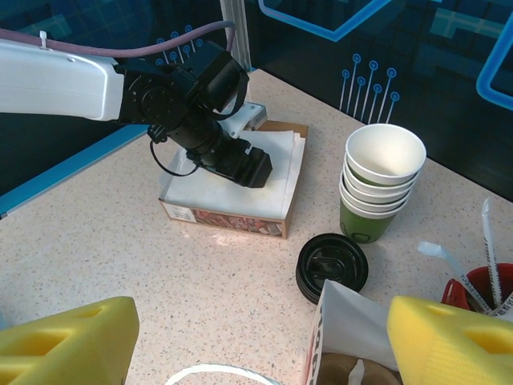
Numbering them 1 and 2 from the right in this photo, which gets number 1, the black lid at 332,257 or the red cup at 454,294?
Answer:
The red cup.
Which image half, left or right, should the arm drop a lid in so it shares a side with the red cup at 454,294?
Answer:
Right.
